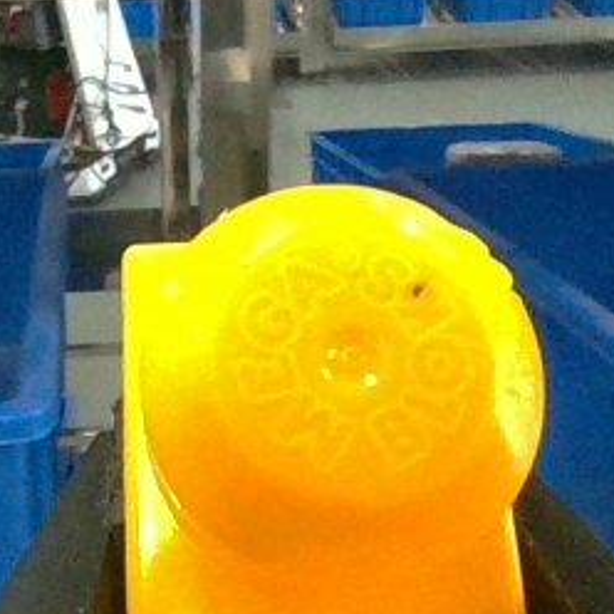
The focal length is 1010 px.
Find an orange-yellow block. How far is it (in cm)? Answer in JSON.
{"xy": [340, 451], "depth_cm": 6.5}
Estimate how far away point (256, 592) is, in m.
0.071
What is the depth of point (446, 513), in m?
0.067
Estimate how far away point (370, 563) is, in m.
0.069
